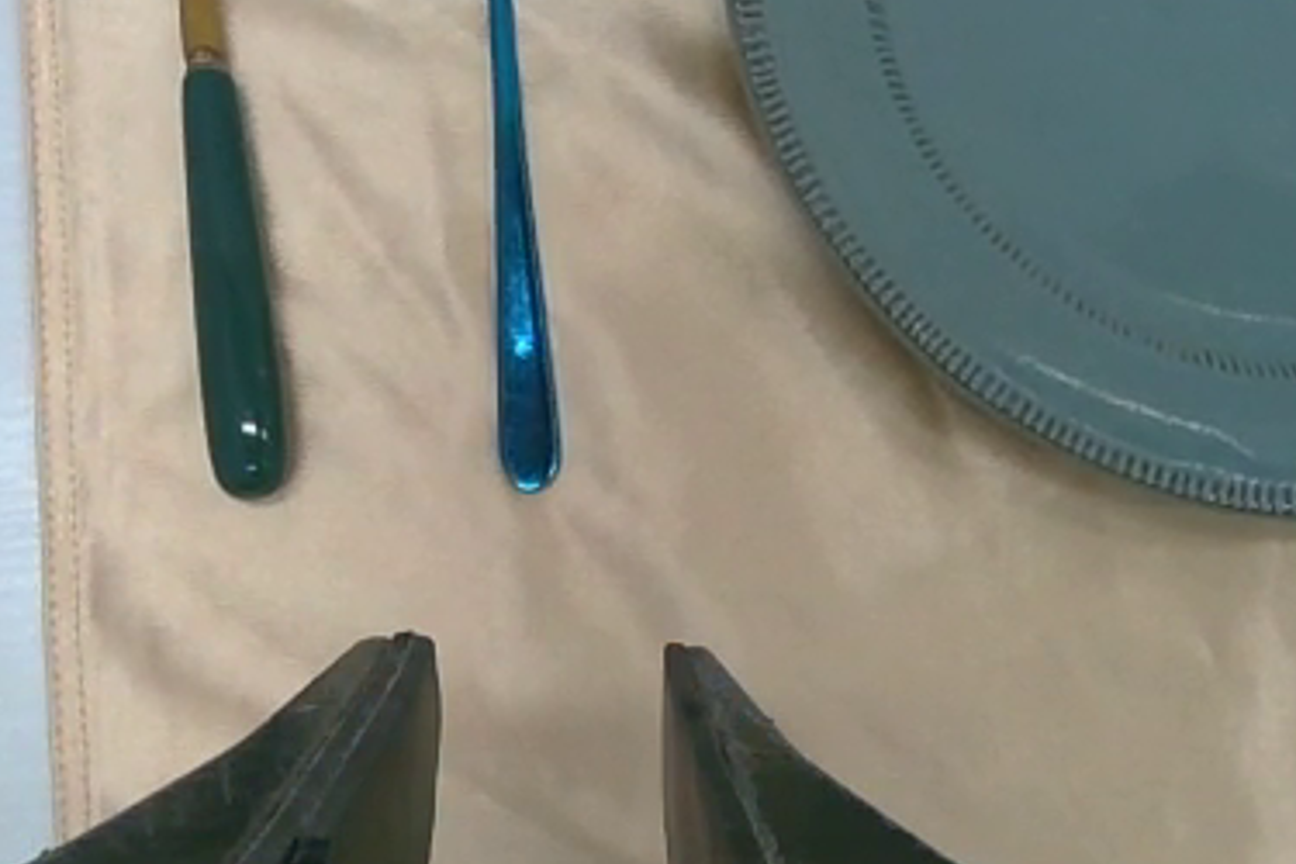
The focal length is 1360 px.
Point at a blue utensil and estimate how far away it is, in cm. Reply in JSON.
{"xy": [523, 395], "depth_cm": 25.4}
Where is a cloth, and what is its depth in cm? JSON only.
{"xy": [1131, 699], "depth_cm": 25.6}
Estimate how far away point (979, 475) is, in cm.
25.8
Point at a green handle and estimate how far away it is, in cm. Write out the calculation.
Position in the image: (240, 364)
Edge pixels: (203, 66), (254, 495)
Size in the image = sqrt((254 - 203)**2 + (495 - 66)**2) = 432 px
Actual size ~ 8.1 cm
Depth = focal length * actual size / size in the image = 1360 * 8.1 / 432 = 25.5 cm
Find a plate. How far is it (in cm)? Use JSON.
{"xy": [1207, 25], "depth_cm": 26.2}
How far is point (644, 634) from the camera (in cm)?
25.3
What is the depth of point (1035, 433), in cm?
24.3
